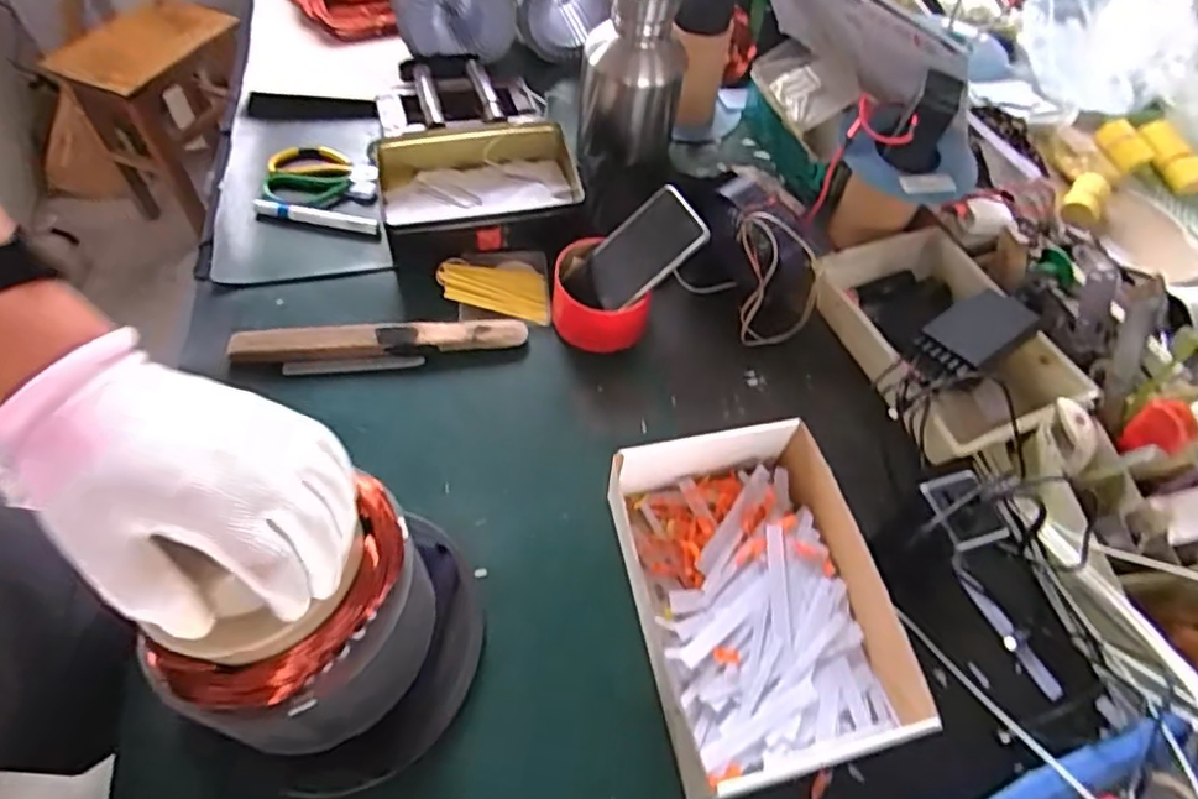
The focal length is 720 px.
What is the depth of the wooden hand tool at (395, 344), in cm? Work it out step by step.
Edge pixels: (226, 348), (528, 333)
Real span parallel to the image plane ≈ 29.9 cm
Span in pixels = √((528 - 226)² + (348 - 333)²) = 302 px
Depth = focal length · real span / span in pixels = 720 · 29.9 / 302 = 71.3 cm
